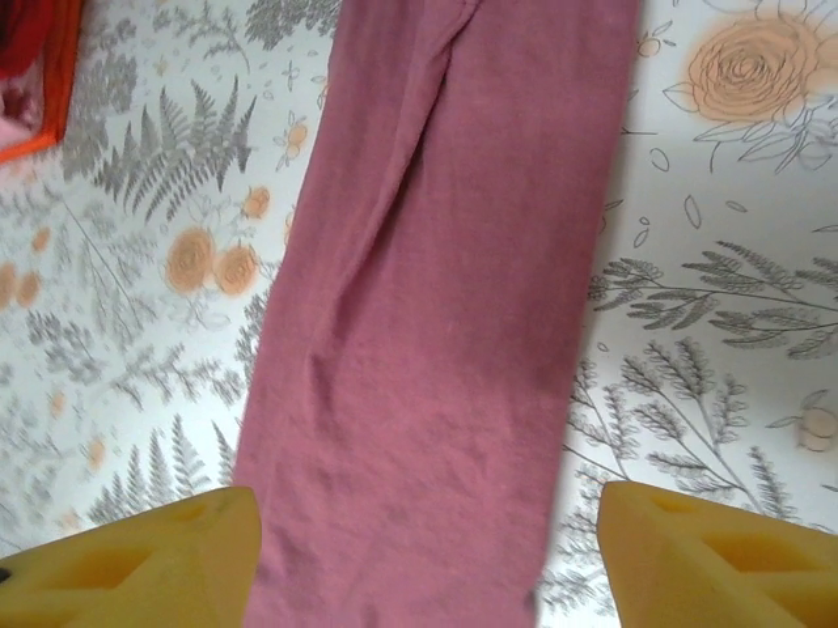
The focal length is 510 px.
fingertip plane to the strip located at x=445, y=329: 12 centimeters
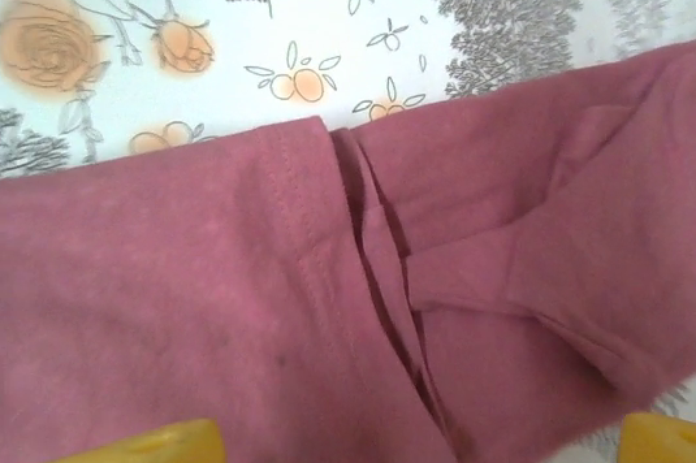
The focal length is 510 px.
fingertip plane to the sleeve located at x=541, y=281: 10 centimeters
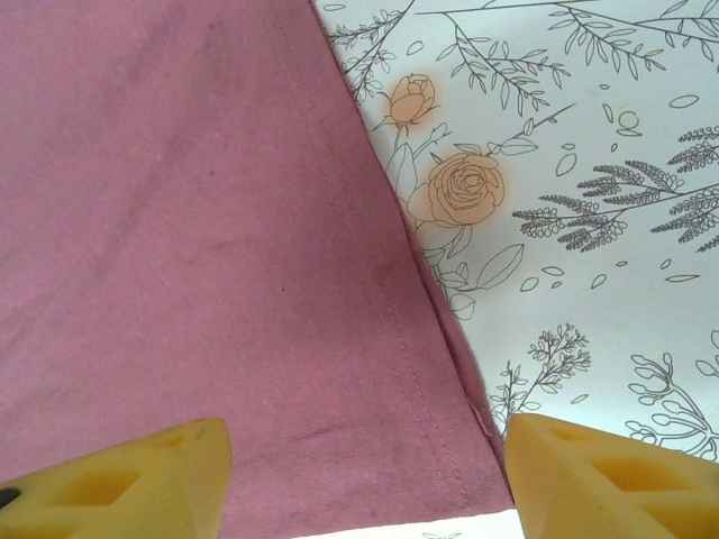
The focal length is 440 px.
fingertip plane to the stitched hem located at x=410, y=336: 6 centimeters
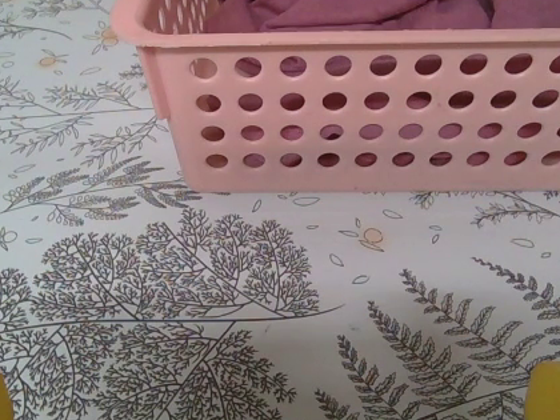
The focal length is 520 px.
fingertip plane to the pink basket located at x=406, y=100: 11 centimeters
